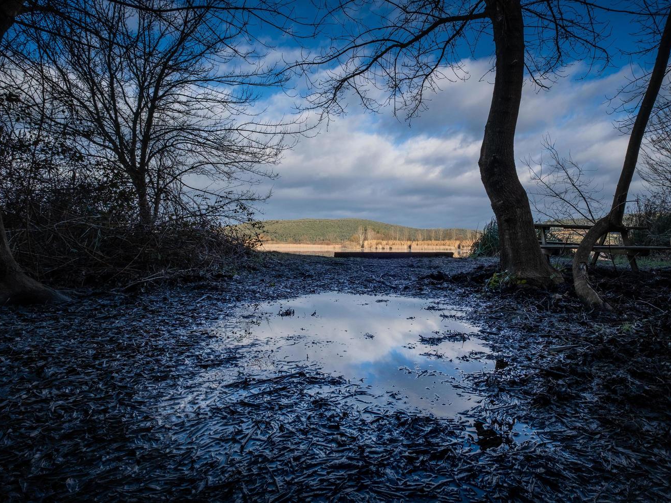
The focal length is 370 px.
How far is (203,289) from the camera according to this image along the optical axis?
5.09 metres

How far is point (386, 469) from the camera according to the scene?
1207 mm

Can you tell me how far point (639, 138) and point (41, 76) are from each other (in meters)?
8.03

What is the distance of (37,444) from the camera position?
4.47 ft

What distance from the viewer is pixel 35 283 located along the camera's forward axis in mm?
3948

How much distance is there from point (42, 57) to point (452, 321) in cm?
542

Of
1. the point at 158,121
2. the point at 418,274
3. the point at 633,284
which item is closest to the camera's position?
the point at 633,284

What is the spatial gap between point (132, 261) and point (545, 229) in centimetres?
698

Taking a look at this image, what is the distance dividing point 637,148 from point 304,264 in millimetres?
6879

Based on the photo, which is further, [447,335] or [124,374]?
[447,335]

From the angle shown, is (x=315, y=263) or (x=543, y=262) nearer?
(x=543, y=262)

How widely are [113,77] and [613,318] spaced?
9.02 metres

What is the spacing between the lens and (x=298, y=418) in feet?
5.15

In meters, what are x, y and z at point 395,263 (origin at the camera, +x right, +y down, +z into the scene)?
(1.74, 0.34, 10.63)

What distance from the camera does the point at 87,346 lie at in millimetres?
2517

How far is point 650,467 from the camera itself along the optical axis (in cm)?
120

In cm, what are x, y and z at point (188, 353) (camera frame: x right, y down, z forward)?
(-94, 66, 241)

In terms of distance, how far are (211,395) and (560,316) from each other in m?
3.12

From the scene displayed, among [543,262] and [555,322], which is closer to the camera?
[555,322]

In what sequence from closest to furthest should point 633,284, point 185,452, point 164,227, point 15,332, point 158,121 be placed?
1. point 185,452
2. point 15,332
3. point 633,284
4. point 164,227
5. point 158,121

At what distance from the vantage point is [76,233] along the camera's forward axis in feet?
17.5

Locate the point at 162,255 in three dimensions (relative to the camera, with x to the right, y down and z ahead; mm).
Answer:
(-2737, 65, 5978)

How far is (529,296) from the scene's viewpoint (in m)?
4.35
